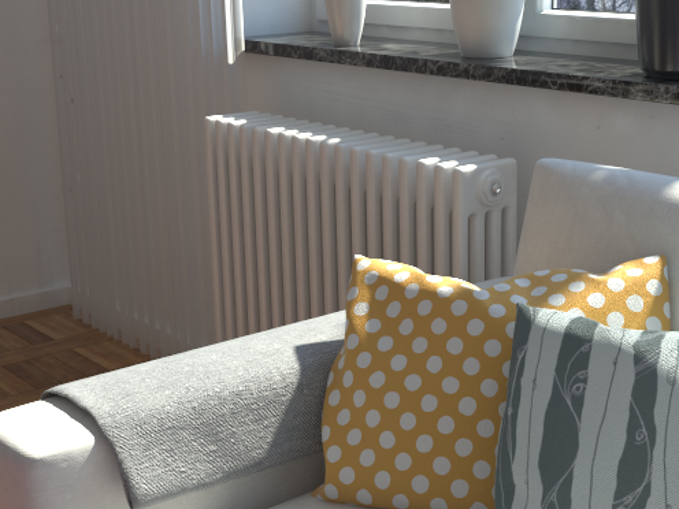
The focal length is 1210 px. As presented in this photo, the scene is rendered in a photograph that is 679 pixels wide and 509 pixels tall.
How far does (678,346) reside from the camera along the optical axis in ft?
4.40

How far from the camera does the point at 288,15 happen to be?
3.08 m

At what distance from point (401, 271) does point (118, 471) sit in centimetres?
46

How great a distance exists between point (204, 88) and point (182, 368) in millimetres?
1476

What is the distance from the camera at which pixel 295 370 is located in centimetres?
167

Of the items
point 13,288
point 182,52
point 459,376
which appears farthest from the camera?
point 13,288

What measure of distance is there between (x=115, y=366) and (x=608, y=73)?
73.5 inches

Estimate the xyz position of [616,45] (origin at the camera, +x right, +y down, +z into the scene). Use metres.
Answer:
(0.54, -0.41, 2.34)

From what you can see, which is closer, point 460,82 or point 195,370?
point 195,370

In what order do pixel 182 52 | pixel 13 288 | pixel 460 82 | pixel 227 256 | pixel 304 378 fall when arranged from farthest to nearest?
pixel 13 288 → pixel 182 52 → pixel 227 256 → pixel 460 82 → pixel 304 378

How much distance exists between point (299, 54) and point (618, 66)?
32.2 inches

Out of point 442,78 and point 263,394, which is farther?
point 442,78

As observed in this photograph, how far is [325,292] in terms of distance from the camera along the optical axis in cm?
250

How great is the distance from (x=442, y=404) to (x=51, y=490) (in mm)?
487

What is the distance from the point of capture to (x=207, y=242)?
124 inches

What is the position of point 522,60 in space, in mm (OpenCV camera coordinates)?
(356, -377, 2338)

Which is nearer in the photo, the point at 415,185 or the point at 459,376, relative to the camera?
the point at 459,376

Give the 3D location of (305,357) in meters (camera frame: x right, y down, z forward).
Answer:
(-0.05, 0.14, 1.69)

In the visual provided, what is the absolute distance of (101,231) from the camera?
11.9ft

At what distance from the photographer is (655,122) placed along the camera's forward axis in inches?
79.6

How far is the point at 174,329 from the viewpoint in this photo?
3.37 meters

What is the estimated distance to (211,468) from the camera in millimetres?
1566

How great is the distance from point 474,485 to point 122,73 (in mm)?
2133
